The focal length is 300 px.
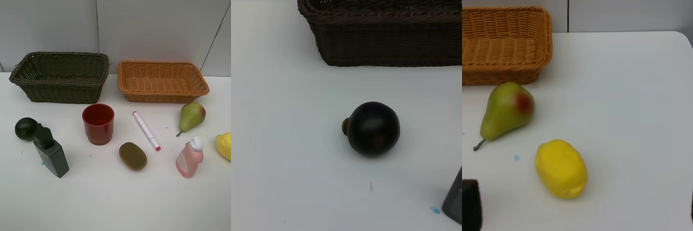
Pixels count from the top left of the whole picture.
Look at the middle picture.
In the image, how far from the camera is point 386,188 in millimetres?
383

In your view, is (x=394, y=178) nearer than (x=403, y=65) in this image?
Yes

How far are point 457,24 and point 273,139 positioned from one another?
0.301 metres

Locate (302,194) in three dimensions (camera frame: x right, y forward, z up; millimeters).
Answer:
(-53, 369, -95)

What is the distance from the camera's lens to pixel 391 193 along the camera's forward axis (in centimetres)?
37.9

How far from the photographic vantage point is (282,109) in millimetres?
446

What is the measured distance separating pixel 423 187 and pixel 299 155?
16.1 cm

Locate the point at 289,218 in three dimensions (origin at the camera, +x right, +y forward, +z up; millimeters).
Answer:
(-66, 351, -118)

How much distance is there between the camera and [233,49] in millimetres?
520

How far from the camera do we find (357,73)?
502 mm

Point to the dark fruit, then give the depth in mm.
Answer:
[373,128], 373 mm

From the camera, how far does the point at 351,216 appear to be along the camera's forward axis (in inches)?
14.08

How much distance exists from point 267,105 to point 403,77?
0.223 metres

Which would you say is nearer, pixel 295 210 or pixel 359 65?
pixel 295 210

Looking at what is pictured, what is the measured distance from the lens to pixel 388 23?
16.70 inches

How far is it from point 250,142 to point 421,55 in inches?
11.61

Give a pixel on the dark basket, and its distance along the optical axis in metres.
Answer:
[407,26], 0.439 metres

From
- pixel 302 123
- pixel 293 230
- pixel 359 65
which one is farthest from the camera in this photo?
pixel 359 65

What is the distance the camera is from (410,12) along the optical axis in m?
0.421
